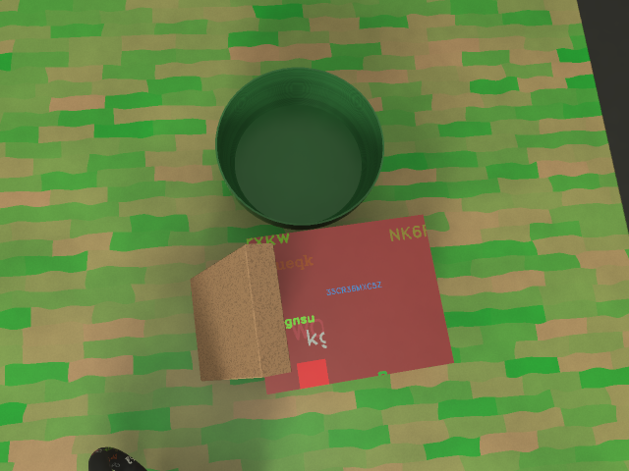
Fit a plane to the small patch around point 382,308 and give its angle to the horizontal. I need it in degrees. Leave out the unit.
0
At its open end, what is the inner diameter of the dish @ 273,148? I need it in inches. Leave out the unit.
4
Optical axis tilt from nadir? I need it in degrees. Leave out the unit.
13
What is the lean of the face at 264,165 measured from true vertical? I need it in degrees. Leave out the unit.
90
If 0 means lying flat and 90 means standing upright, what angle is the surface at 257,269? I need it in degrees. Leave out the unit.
26
